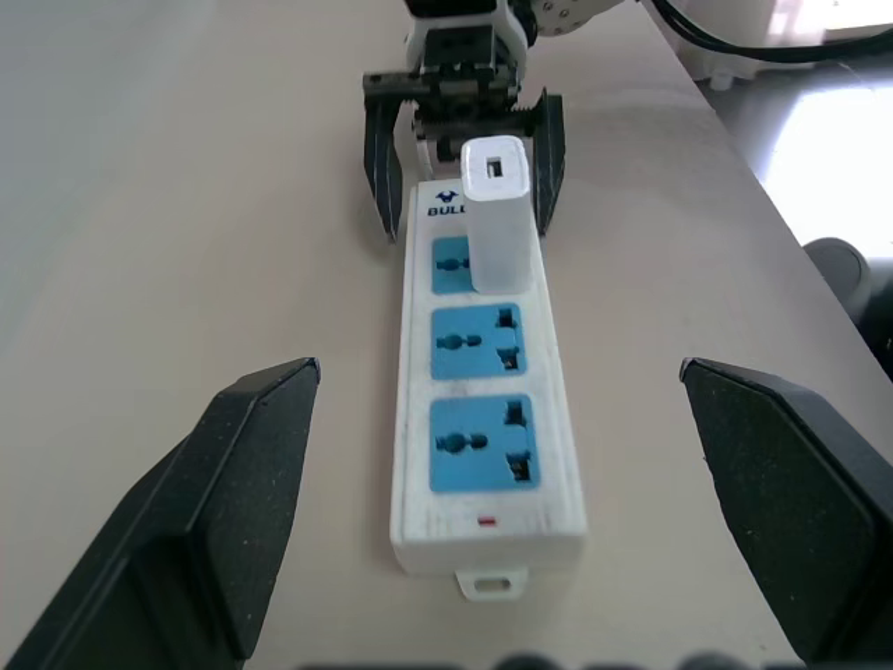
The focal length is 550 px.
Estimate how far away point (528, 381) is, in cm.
18.9
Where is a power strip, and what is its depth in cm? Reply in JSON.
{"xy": [489, 508], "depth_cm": 16.4}
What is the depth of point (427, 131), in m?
0.28
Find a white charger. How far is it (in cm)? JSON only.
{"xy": [494, 161], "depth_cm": 19.9}
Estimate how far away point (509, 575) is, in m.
0.18
